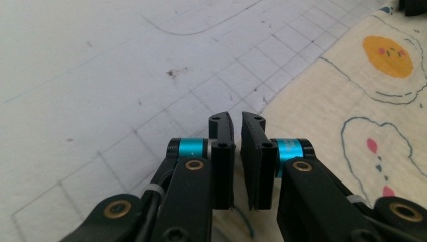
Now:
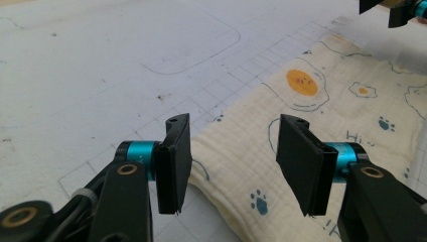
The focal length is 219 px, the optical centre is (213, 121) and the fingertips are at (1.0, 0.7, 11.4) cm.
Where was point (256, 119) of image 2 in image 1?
[320, 120]
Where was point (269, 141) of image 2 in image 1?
[345, 158]
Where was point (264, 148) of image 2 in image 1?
[339, 171]
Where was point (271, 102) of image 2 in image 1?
[340, 90]
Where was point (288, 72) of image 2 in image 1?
[363, 39]
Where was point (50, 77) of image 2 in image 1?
[9, 36]
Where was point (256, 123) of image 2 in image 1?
[320, 127]
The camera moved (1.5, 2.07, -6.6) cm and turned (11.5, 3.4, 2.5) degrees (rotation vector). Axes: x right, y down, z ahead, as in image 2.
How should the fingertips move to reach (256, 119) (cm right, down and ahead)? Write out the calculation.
Same point in image 1: (320, 120)
Lens distortion: small
Corrected for the turn = (320, 120) rotated by (-11.5, -3.4, -2.5) degrees = (307, 160)
Shift in x = 307 - 256 = 51 px
Pixels from centre = 307 - 213 = 94 px
Depth = (focal length × move right - pixels from centre × move ahead) / shift = (219 × 1.5 - 94 × (-6.6)) / 51 = (328.5 - (-620.4)) / 51 = 948.9 / 51 = 18.6 cm
Right of the camera = (x - centre x) × depth / focal length = (256 - 213) × 18.6 / 219 = 3.7 cm
Down from the camera = (y - centre y) × depth / focal length = (119 - 121) × 18.6 / 219 = -0.2 cm
Offset = (right, down, depth) - fingertips = (3.7, -0.2, 18.6) - (1.0, 0.7, 11.4) = (2.7, -0.9, 7.2) cm
Between the fingers? no
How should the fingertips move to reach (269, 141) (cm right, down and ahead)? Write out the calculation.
Same point in image 1: (345, 158)
Lens distortion: small
Corrected for the turn = (345, 158) rotated by (-11.5, -3.4, -2.5) degrees = (337, 198)
Shift in x = 337 - 269 = 68 px
Pixels from centre = 337 - 213 = 124 px
Depth = (focal length × move right - pixels from centre × move ahead) / shift = (219 × 1.5 - 124 × (-6.6)) / 68 = (328.5 - (-818.4)) / 68 = 1146.9 / 68 = 16.9 cm
Right of the camera = (x - centre x) × depth / focal length = (269 - 213) × 16.9 / 219 = 4.3 cm
Down from the camera = (y - centre y) × depth / focal length = (141 - 121) × 16.9 / 219 = 1.5 cm
Offset = (right, down, depth) - fingertips = (4.3, 1.5, 16.9) - (1.0, 0.7, 11.4) = (3.3, 0.8, 5.5) cm
Between the fingers? no
